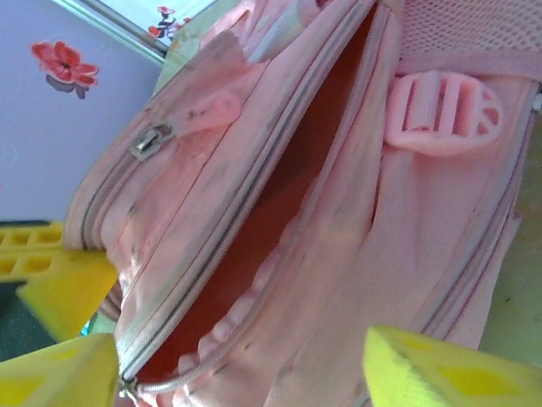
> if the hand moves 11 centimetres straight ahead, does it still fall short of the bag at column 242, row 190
no
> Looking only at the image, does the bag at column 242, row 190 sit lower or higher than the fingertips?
higher
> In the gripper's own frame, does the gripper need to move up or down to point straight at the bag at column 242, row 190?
up
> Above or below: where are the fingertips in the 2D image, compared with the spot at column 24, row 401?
above
